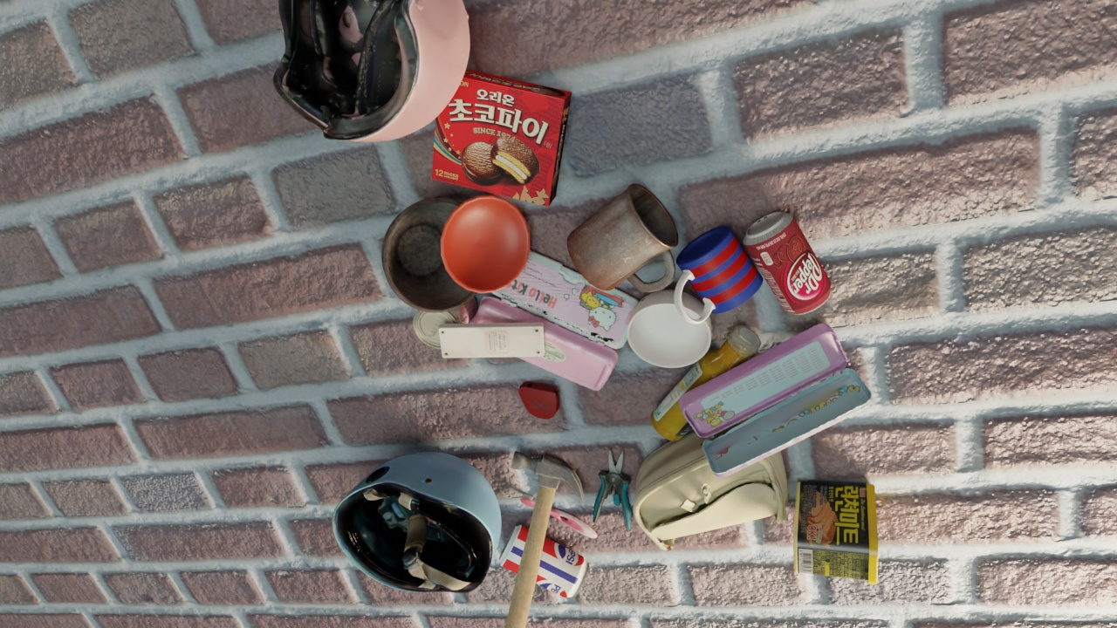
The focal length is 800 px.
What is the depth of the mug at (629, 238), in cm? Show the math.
Endpoints: (567, 238), (678, 238)
Actual size: about 13.3 cm
Size in the image = 678 - 567 = 111 px
Distance from the camera = focal length * actual size / size in the image = 800 * 13.3 / 111 = 95.9 cm
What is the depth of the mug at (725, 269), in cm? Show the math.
Endpoints: (698, 236), (741, 304)
Actual size: about 9.6 cm
Size in the image = sqrt((741 - 698)^2 + (304 - 236)^2) = 80 px
Distance from the camera = focal length * actual size / size in the image = 800 * 9.6 / 80 = 96.0 cm
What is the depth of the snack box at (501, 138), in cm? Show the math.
Endpoints: (435, 120), (563, 147)
Actual size: about 15.8 cm
Size in the image = sqrt((563 - 435)^2 + (147 - 120)^2) = 131 px
Distance from the camera = focal length * actual size / size in the image = 800 * 15.8 / 131 = 96.5 cm
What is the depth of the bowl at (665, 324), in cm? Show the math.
Endpoints: (627, 329), (712, 329)
Actual size: about 10.8 cm
Size in the image = 712 - 627 = 85 px
Distance from the camera = focal length * actual size / size in the image = 800 * 10.8 / 85 = 101.6 cm
